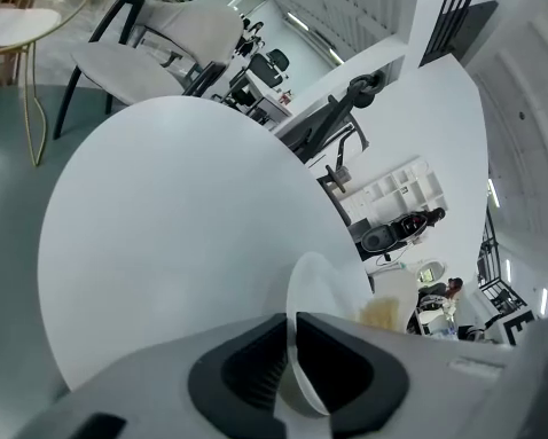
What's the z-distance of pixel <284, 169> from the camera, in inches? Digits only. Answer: 13
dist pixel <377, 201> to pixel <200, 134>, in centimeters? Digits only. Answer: 294
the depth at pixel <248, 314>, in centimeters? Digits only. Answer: 12
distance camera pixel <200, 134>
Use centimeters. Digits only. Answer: 17
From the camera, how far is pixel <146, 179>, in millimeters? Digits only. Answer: 104
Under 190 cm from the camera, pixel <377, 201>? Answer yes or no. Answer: no
